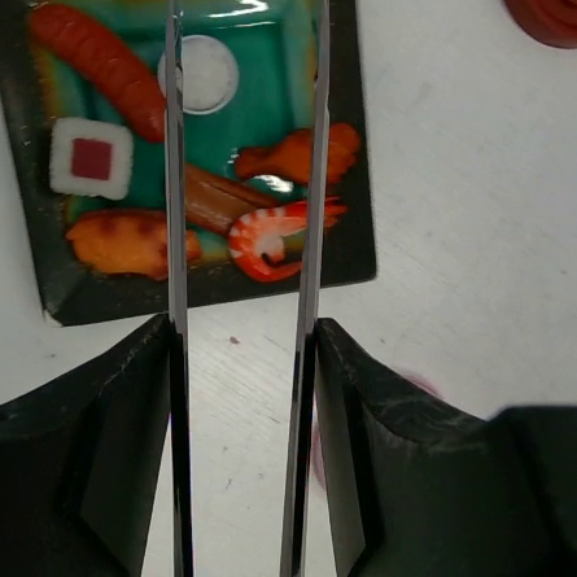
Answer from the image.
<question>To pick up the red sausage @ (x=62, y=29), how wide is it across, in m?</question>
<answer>0.027</answer>
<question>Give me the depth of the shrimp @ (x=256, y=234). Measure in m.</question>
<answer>0.299</answer>
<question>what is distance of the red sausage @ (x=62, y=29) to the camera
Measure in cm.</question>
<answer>26.3</answer>
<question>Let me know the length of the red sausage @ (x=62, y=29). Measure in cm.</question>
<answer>8.5</answer>
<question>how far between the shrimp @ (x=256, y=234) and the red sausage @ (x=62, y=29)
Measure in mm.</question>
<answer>149</answer>
